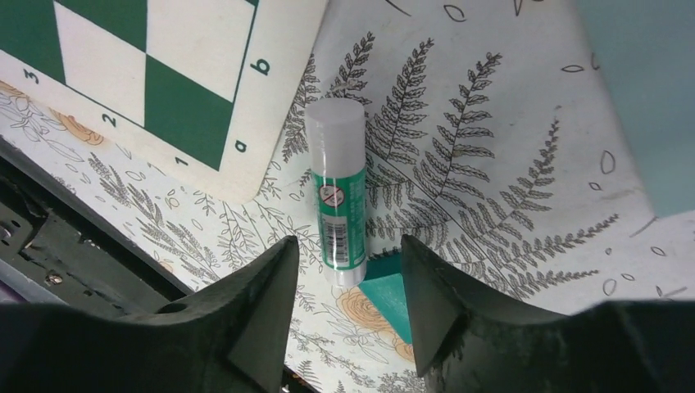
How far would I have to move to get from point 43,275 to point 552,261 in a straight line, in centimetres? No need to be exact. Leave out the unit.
36
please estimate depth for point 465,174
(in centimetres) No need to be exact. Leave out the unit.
13
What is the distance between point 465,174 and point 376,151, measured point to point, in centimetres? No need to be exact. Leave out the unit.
3
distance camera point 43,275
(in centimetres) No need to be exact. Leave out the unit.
28
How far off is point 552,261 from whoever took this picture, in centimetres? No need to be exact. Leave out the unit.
14
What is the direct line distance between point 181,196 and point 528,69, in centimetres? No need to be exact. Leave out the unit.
16
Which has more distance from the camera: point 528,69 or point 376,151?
point 376,151
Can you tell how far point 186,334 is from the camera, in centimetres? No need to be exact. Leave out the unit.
5
